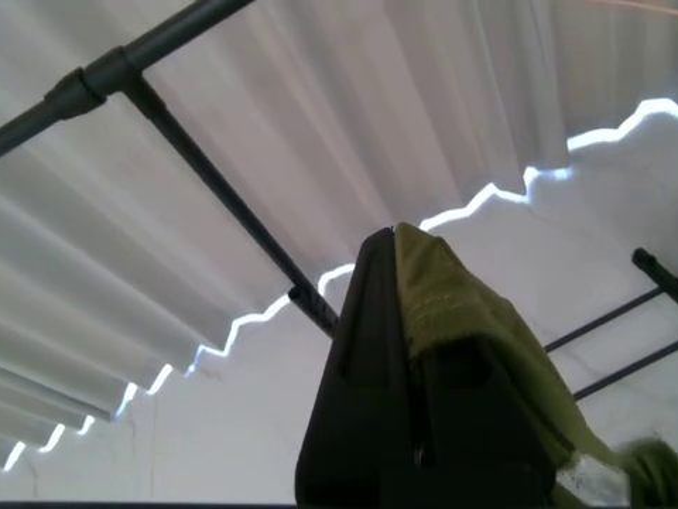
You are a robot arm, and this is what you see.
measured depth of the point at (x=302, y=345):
1.57 m.
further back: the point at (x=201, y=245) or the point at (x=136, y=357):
The point at (x=136, y=357).
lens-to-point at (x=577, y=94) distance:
1.38 m.
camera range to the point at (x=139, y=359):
1.67 m.
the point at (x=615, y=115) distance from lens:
1.47 m.
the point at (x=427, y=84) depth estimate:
1.24 m.
